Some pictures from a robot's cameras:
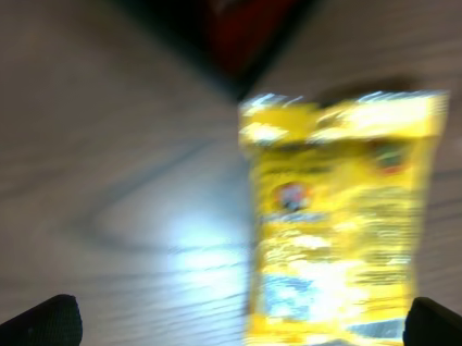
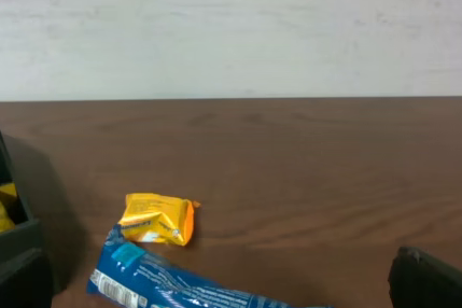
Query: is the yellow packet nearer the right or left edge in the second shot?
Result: Left.
